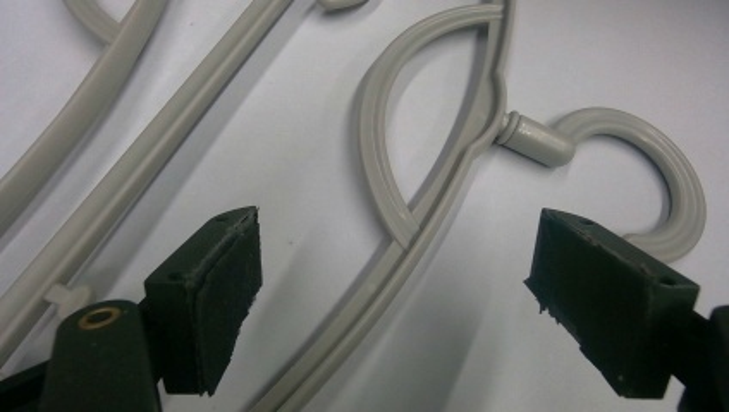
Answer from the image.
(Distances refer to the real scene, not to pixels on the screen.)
point (599, 117) to point (533, 96) dist:
29 millimetres.
closest between point (647, 33) and point (104, 40):
Point (104, 40).
camera depth of point (52, 198):
123 millimetres.
point (599, 117) z-depth:
160 millimetres.
point (533, 96) distance to camera:
163 millimetres.
closest between point (661, 59) and point (576, 248):
Point (576, 248).
